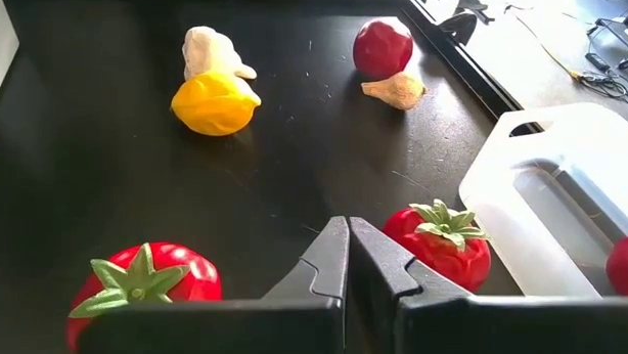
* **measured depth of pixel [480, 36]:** 2546 millimetres
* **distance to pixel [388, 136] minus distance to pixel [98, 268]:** 187 millimetres
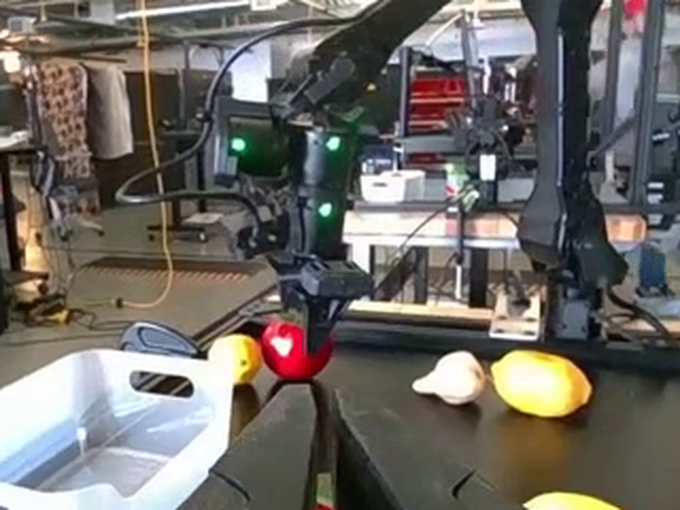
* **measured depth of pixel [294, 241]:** 623 millimetres
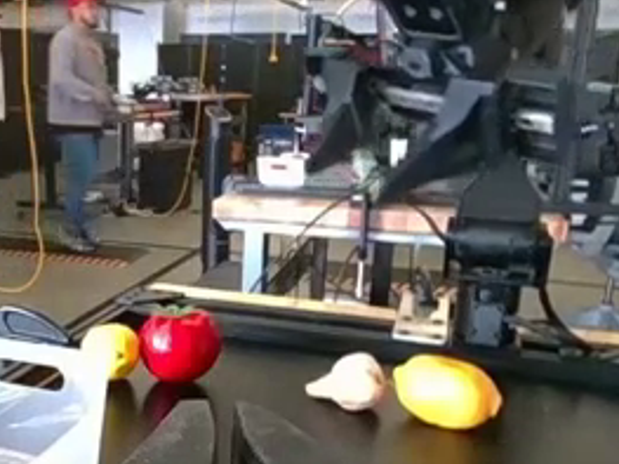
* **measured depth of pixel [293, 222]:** 1897 millimetres
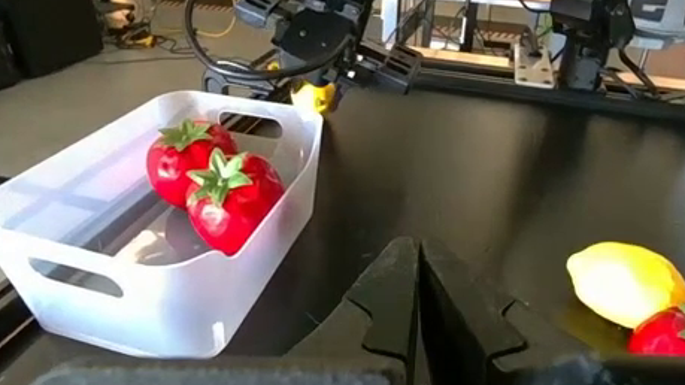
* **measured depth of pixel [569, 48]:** 594 millimetres
